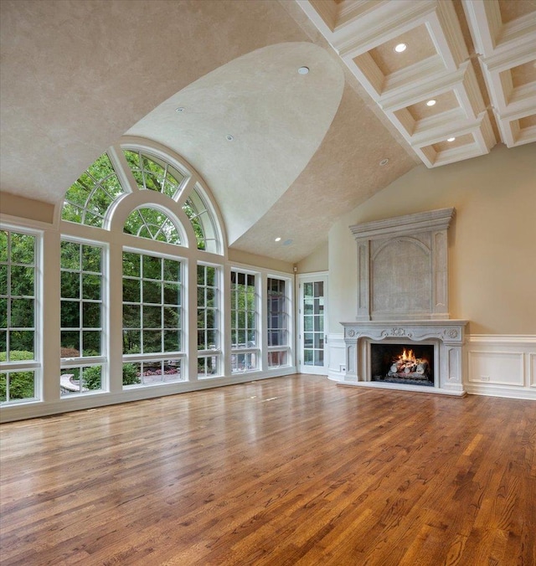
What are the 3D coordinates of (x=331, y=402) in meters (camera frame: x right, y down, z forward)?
(0.99, 1.87, 6.21)

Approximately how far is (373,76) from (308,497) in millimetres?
4361

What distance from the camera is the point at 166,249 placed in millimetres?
7035

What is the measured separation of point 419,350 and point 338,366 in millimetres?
1751

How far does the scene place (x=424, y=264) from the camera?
7.41 metres

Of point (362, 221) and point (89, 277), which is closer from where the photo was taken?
point (89, 277)

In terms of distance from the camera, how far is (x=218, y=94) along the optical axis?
569 centimetres

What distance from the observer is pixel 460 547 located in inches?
85.1

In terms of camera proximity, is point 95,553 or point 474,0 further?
point 474,0

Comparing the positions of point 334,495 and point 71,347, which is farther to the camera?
point 71,347

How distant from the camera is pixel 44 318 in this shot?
5.37 meters

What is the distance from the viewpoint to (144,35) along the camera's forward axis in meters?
3.94

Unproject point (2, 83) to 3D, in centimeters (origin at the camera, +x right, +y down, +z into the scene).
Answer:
(-261, -196, 389)

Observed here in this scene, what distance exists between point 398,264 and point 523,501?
536cm

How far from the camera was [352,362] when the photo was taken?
799cm

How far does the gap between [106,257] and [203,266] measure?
210 cm

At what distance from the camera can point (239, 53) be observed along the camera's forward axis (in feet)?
14.6

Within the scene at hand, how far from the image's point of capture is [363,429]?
4.59 meters

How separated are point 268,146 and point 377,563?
5923mm

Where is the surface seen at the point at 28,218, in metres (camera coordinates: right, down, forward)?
(-3.20, -0.86, 5.29)

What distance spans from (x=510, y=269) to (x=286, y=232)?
4.24 m

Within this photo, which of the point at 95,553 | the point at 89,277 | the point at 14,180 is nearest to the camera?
the point at 95,553

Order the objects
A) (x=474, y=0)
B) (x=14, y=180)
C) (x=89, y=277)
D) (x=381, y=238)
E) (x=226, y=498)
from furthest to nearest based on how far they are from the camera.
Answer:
(x=381, y=238) > (x=89, y=277) > (x=14, y=180) > (x=474, y=0) > (x=226, y=498)
